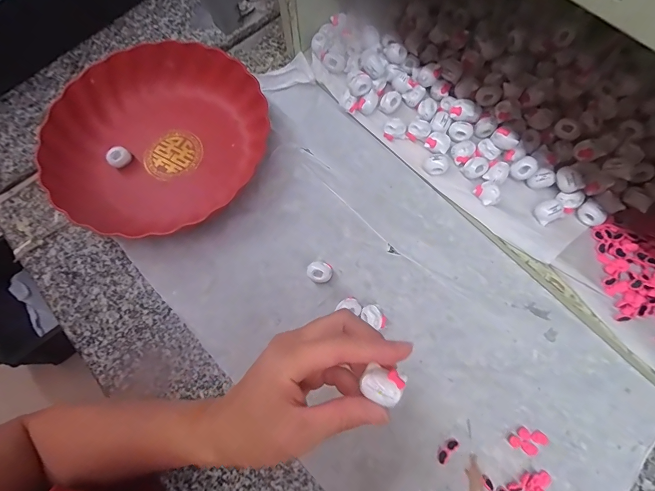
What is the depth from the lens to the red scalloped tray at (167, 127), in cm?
39.8
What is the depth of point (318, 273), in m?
0.347
